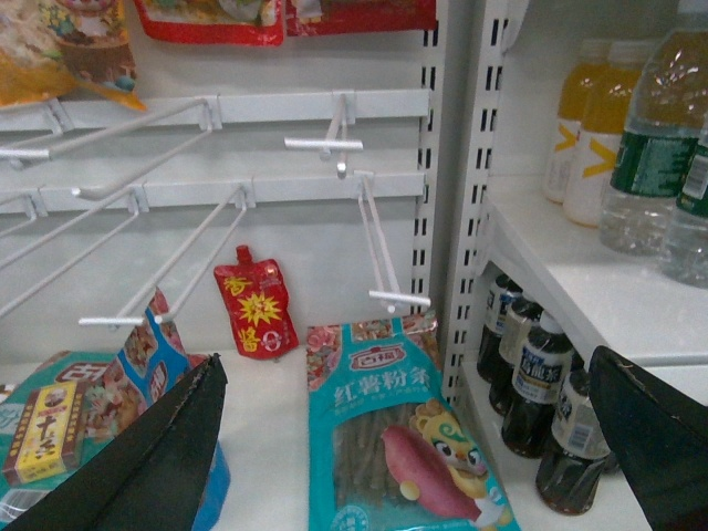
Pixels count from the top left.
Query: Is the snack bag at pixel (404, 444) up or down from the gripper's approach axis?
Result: down
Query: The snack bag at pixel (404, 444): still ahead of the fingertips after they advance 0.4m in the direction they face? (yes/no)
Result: no
